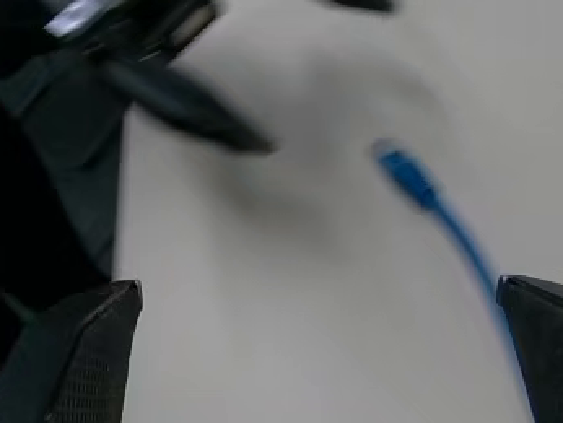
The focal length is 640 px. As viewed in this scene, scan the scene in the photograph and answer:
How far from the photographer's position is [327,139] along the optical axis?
11.08 inches

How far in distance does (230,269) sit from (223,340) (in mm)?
32

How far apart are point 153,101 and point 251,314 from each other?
85mm

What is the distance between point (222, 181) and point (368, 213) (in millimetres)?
72

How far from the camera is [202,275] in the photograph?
25.7 cm

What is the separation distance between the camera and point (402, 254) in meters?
0.232

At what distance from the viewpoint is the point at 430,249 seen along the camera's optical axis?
229 mm

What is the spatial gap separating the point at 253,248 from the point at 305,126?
6.6 cm

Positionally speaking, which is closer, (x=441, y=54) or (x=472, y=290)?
(x=472, y=290)

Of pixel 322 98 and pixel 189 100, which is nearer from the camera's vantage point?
pixel 189 100

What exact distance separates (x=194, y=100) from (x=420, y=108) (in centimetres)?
10.5

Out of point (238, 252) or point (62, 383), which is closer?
point (62, 383)

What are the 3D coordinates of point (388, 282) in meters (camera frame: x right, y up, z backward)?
(0.037, -0.025, -0.226)

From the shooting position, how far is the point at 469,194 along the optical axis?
0.784 feet

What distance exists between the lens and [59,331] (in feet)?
0.243

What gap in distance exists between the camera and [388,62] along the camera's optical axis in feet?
0.977

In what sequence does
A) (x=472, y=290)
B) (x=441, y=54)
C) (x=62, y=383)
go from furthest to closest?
(x=441, y=54) → (x=472, y=290) → (x=62, y=383)

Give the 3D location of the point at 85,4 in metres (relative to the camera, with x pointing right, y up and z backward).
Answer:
(-0.069, 0.073, -0.225)

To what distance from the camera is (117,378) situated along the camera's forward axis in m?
0.087

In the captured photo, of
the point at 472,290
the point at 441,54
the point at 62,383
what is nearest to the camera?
the point at 62,383

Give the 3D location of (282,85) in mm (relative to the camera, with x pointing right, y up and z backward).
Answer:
(0, 60, -310)

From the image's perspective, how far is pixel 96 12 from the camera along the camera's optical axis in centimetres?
22.2

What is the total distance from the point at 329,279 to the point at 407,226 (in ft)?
0.114
